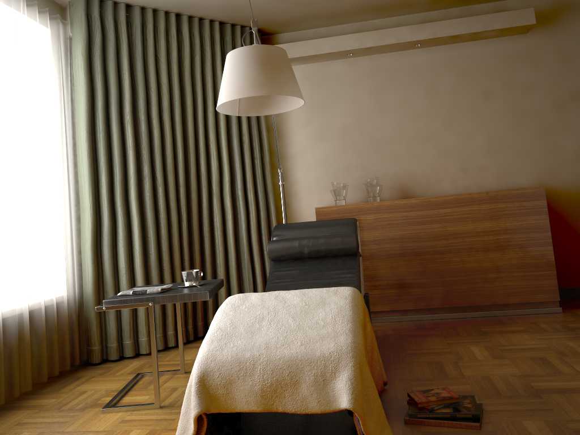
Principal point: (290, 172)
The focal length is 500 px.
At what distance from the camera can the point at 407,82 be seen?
14.0ft

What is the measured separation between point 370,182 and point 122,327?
207cm

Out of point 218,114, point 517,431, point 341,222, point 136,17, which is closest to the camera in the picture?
point 517,431

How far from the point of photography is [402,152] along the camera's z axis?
4218 mm

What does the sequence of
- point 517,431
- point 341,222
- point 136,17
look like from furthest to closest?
1. point 136,17
2. point 341,222
3. point 517,431

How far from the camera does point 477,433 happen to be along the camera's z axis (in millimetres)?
1817

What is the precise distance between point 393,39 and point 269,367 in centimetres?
306

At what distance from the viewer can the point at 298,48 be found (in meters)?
4.20

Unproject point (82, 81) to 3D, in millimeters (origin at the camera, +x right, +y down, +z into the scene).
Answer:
(-1392, -613, 3365)

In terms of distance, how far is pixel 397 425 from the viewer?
1944mm

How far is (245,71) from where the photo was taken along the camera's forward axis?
2377 mm

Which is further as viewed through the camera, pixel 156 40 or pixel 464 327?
pixel 156 40

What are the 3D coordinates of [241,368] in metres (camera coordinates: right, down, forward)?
(-0.17, 0.69, 1.76)

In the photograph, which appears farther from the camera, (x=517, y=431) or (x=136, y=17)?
(x=136, y=17)

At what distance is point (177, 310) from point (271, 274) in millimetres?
594

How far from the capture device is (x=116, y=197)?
340 centimetres

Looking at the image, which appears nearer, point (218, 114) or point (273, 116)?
point (273, 116)

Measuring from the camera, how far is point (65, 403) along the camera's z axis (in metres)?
2.54

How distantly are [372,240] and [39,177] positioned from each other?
7.59 ft

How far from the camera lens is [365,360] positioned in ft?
5.77

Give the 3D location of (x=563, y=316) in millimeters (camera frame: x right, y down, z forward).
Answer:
(1863, 984, 3410)

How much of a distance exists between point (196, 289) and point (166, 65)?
6.22 ft

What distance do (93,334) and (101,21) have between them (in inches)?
84.1
